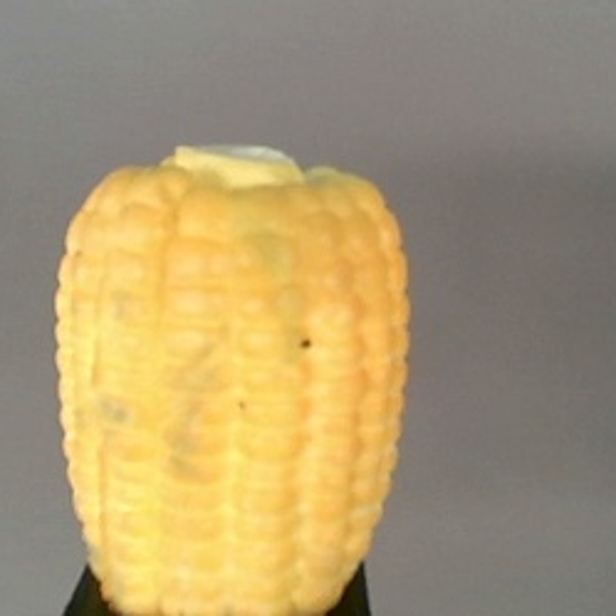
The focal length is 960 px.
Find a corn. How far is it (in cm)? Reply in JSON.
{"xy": [233, 283], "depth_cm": 11.9}
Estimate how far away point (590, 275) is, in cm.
51.2
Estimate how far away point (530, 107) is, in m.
0.491
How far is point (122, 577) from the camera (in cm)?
13.1
